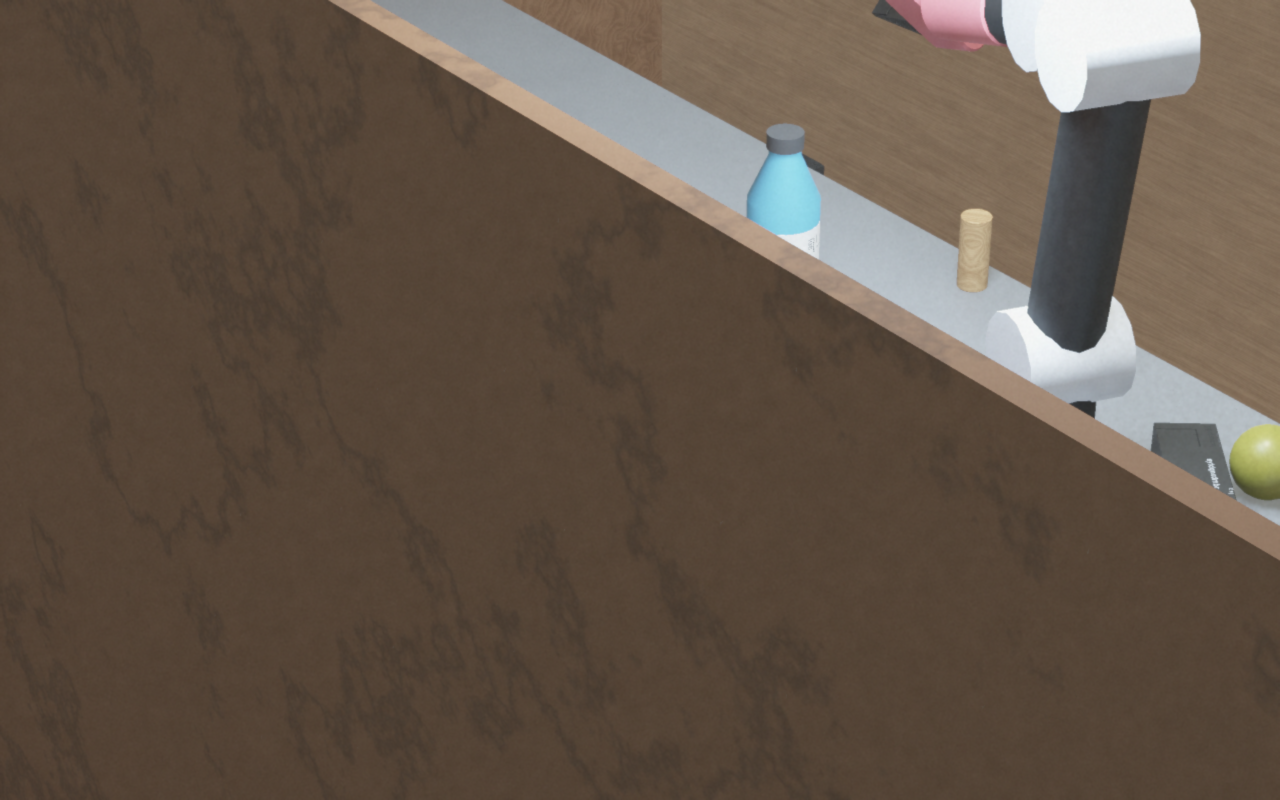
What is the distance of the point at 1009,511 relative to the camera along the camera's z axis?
4.261 ft

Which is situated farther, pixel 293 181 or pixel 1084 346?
pixel 1084 346

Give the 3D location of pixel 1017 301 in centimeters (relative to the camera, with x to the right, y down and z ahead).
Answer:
(31.8, -8.3, 233.1)

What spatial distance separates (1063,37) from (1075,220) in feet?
0.465

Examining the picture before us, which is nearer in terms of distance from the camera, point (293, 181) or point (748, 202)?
point (293, 181)

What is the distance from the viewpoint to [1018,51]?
2.056 meters

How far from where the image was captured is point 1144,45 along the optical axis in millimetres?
1811

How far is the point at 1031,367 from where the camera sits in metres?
1.966

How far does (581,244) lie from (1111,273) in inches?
21.58

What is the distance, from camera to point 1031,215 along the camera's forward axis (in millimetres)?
4435

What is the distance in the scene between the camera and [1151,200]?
176.35 inches

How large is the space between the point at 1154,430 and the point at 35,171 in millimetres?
884

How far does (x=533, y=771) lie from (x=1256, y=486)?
23.99 inches

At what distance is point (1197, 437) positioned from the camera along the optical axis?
6.788 ft

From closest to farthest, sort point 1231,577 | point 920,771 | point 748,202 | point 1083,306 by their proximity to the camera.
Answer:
point 1231,577
point 920,771
point 1083,306
point 748,202

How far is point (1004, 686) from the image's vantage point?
1346mm

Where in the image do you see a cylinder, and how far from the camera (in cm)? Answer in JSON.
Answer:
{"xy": [974, 250], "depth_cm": 232.3}

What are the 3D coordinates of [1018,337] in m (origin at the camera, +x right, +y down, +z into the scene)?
(0.271, -0.045, 1.977)
